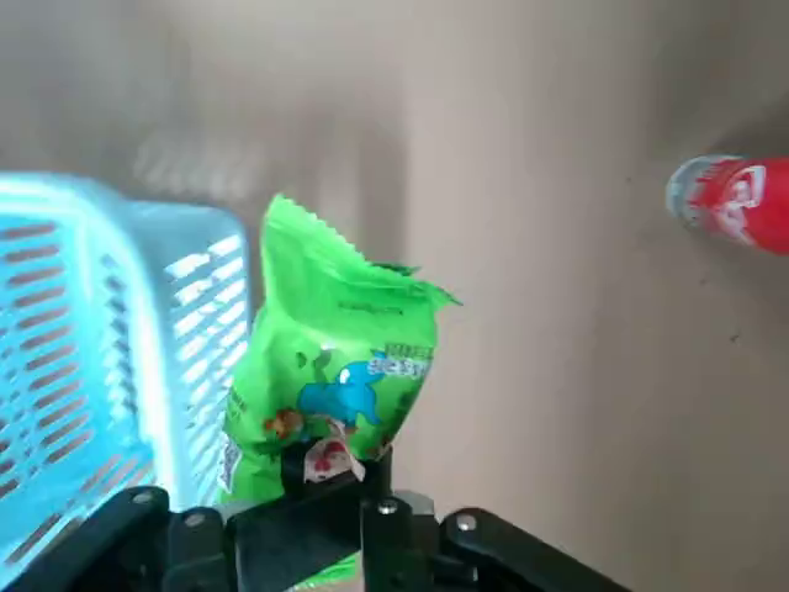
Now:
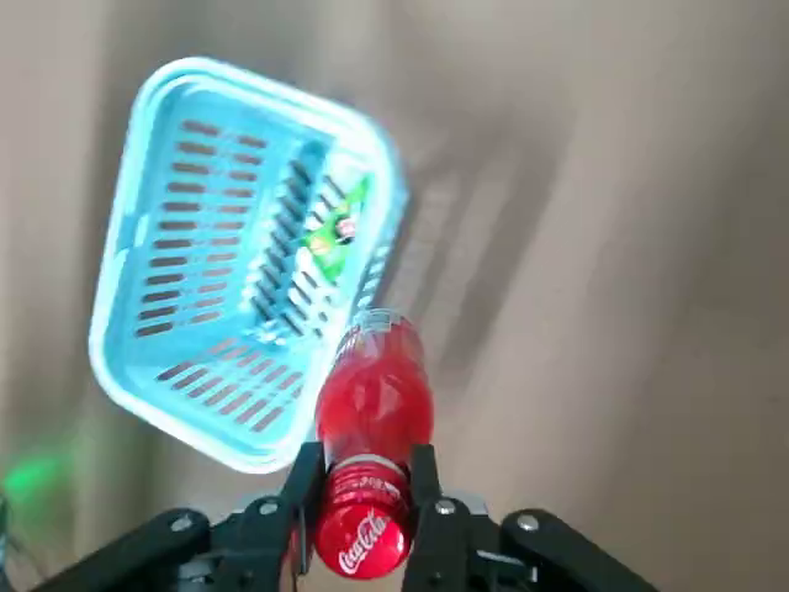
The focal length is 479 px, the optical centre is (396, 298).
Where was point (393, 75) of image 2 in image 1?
[171, 88]
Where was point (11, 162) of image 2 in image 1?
out of view
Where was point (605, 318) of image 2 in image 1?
[522, 298]
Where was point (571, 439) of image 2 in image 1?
[531, 442]
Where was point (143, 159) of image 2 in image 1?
out of view
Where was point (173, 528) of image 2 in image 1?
on the gripper
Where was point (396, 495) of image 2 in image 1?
moved
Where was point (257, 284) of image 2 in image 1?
[122, 382]
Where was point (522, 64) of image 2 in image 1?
[315, 24]
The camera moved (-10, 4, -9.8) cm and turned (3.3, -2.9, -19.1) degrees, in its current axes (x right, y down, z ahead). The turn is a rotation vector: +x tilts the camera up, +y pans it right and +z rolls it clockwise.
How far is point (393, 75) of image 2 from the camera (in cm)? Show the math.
Same point in image 1: (171, 88)
Lens distortion: small
With the camera's turn undone = (171, 88) rotated by (-3.3, 2.9, 19.1) degrees = (277, 68)
Disparity in x = 277 - 393 = -116 px
Pixels from centre = 277 - 396 = -119 px
Depth = (focal length * move right - pixels from centre * move ahead) / disparity = (479 * (-10) - (-119) * (-9.8)) / (-116) = (-4790 - 1166.2) / (-116) = -5956.2 / (-116) = 51.3 cm
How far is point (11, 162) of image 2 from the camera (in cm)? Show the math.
Same point in image 1: out of view, so can't triangulate
Depth ~ 67.8 cm
